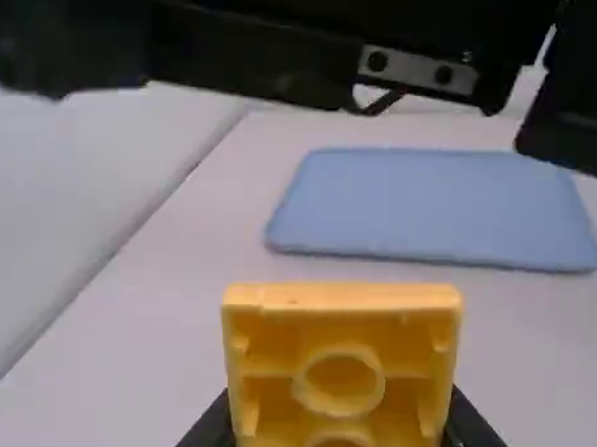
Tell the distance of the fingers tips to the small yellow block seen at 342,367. 2.6 cm
